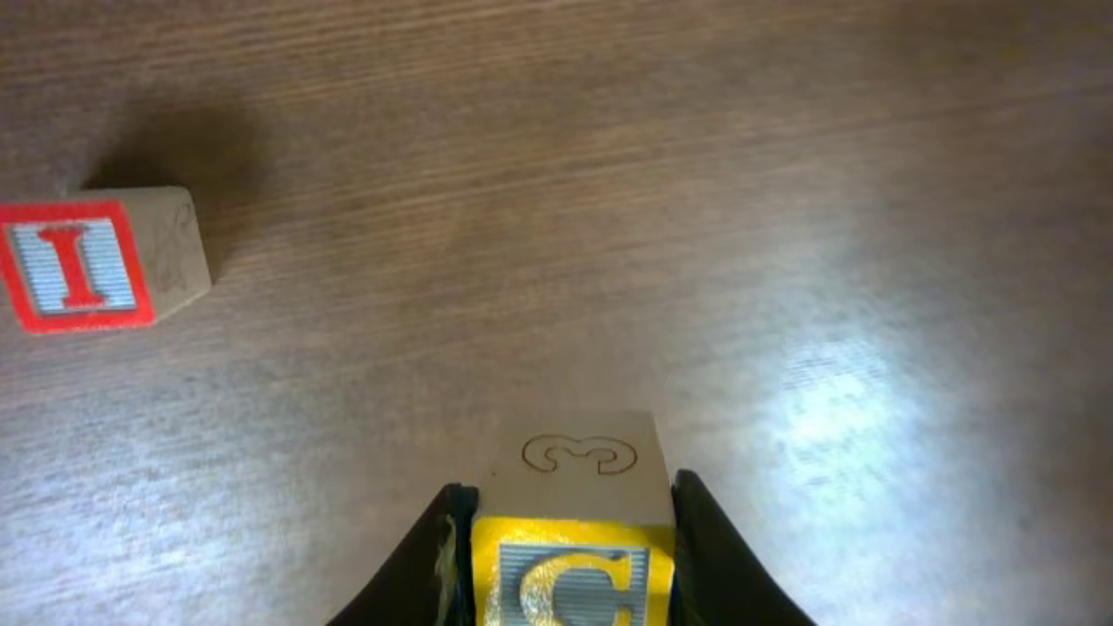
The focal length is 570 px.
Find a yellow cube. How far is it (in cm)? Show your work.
Position in the image: (574, 529)
Edge pixels: (475, 519), (673, 519)
Span in pixels = 673 - 475 = 198 px
Physical span ≈ 2.9 cm
Depth = focal length · physical span / span in pixels = 570 · 2.9 / 198 = 8.3 cm
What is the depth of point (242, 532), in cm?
19.0
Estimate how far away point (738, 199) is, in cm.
17.3
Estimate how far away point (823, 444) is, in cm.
20.4
